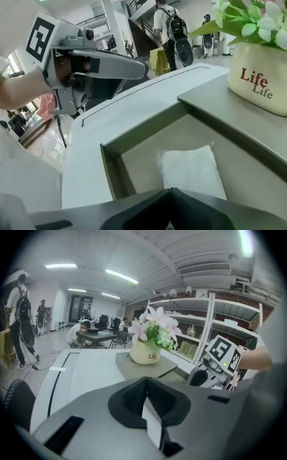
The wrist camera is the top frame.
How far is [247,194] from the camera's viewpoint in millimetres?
64

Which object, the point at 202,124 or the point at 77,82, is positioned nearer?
the point at 202,124

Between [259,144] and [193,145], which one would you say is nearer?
[259,144]

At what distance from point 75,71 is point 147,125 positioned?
13.3cm

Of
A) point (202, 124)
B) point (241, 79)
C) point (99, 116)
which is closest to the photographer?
point (241, 79)

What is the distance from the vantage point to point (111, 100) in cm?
40.3

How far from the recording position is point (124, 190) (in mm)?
125

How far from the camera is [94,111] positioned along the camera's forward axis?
0.378 meters

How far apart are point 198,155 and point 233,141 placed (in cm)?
5.4

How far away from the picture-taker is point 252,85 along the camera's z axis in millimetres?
100

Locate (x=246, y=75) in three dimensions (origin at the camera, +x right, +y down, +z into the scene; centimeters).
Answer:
(12.8, -5.8, 10.4)

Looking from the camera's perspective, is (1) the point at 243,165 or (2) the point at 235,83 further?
(2) the point at 235,83

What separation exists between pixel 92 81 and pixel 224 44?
5.253m

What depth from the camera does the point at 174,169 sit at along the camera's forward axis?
12.3 cm

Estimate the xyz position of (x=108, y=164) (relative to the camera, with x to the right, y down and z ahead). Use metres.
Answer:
(-0.049, 0.065, 0.142)

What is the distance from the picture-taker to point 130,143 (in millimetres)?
174

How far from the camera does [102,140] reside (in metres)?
0.237

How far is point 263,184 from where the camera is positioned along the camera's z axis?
0.204 ft

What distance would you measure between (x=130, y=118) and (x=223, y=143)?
0.661 ft

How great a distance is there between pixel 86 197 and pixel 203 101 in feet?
0.748

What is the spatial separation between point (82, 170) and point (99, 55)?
0.622 feet

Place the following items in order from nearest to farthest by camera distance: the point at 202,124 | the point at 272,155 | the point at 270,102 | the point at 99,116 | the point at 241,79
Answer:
the point at 272,155
the point at 270,102
the point at 241,79
the point at 202,124
the point at 99,116

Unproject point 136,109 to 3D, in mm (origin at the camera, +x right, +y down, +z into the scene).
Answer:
(-18, -14, 291)
